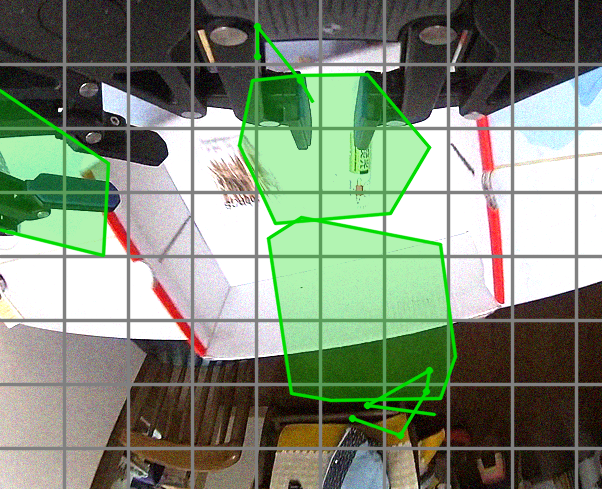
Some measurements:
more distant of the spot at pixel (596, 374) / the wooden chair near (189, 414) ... The spot at pixel (596, 374)
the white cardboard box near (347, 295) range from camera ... 337 millimeters
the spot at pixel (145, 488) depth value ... 2445 millimeters
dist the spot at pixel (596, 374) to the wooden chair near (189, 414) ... 2314 millimeters
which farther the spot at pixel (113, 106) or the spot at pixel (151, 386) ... The spot at pixel (151, 386)
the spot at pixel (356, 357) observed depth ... 1595 millimeters
